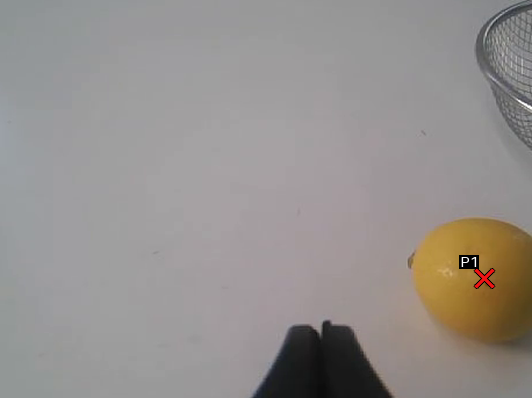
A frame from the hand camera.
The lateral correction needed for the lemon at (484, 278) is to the right.
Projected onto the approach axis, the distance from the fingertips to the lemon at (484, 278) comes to 4.4 inches.
